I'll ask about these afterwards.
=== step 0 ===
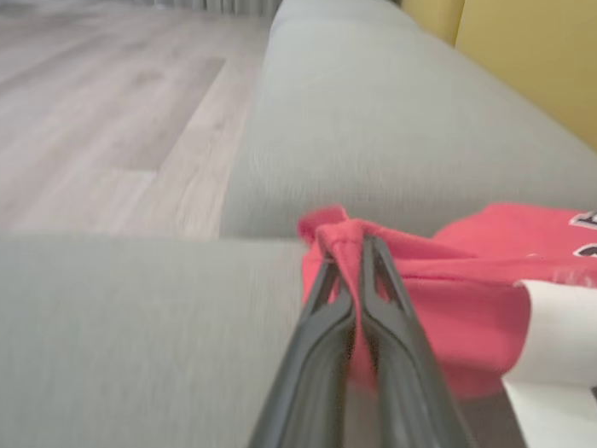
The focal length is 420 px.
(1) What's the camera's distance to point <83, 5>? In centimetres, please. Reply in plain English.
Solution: I'd say 303.1 cm.
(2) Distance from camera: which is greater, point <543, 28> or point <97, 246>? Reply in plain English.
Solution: That would be point <543, 28>.
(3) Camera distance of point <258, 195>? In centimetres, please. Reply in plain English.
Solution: It's roughly 48.2 cm from the lens.
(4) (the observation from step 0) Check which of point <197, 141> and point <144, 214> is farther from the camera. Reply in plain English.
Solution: Point <197, 141> is farther.
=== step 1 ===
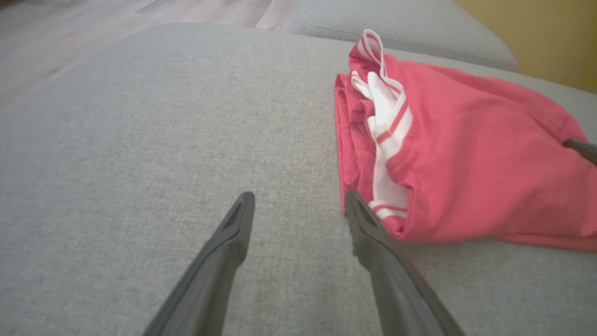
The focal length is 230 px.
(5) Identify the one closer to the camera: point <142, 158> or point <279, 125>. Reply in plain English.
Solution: Pretty sure it's point <142, 158>.
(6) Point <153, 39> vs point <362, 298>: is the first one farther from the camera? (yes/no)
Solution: yes
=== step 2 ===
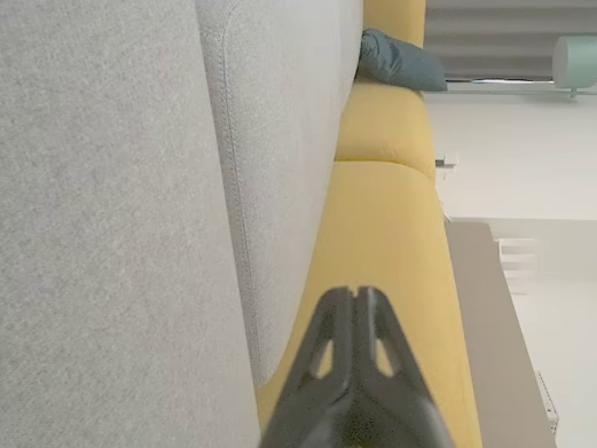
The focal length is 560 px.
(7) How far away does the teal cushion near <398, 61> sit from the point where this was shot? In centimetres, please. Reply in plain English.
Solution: 250.0 cm or so.
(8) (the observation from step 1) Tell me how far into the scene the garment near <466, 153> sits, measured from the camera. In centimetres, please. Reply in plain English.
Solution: 13.3 cm from the camera.
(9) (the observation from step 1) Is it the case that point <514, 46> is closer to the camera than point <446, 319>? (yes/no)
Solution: no
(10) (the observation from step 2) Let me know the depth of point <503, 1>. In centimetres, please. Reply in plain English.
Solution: That's 347.6 cm.
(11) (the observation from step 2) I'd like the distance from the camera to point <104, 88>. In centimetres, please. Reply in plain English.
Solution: About 25.2 cm.
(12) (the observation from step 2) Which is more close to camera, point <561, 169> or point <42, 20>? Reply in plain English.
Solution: Point <42, 20>.
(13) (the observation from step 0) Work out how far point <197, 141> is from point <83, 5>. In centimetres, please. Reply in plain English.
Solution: Best guess: 243.5 cm.
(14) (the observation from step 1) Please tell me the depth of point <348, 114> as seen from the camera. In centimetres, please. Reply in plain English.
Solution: About 18.2 cm from the camera.
